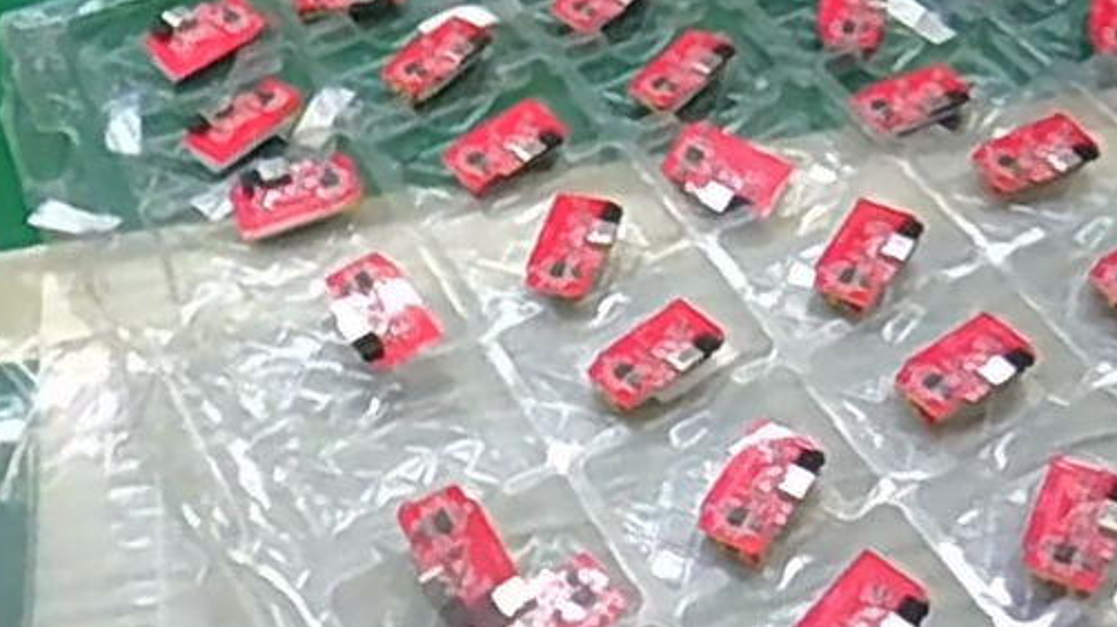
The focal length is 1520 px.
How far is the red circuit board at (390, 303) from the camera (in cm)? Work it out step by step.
Opposite edges: (345, 262), (412, 359)
Actual span: about 3.2 cm
Span in the image = sqrt((412 - 345)^2 + (359 - 262)^2) = 118 px
Depth = focal length * actual span / span in the image = 1520 * 3.2 / 118 = 41.2 cm
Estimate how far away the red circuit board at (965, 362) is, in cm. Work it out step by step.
Opposite edges: (908, 405), (1018, 332)
Actual span: about 3.5 cm
Span in the image = sqrt((1018 - 908)^2 + (405 - 332)^2) = 132 px
Depth = focal length * actual span / span in the image = 1520 * 3.5 / 132 = 40.3 cm
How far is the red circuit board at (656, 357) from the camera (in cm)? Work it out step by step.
Opposite edges: (603, 400), (706, 314)
Actual span: about 3.5 cm
Span in the image = sqrt((706 - 603)^2 + (400 - 314)^2) = 134 px
Depth = focal length * actual span / span in the image = 1520 * 3.5 / 134 = 39.7 cm
